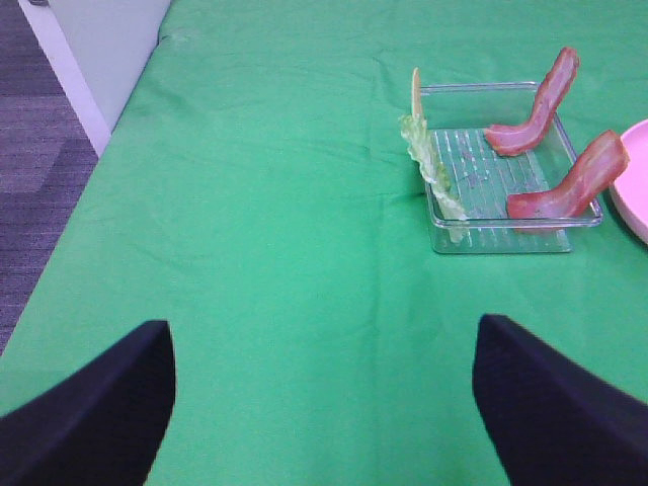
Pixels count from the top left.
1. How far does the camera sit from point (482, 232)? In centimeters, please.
45.3cm
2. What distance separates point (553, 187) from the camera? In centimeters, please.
48.7cm
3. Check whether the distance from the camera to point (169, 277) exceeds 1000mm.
no
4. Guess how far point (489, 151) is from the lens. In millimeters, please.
525mm
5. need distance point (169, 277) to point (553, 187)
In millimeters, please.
370mm
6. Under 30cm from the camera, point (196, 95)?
no
